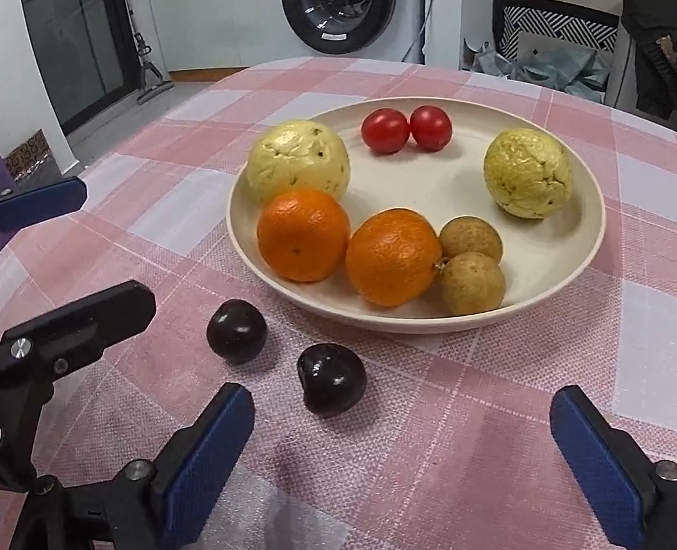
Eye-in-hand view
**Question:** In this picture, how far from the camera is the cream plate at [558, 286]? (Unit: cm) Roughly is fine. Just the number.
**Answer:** 13

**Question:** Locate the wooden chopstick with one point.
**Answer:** not found

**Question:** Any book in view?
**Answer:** no

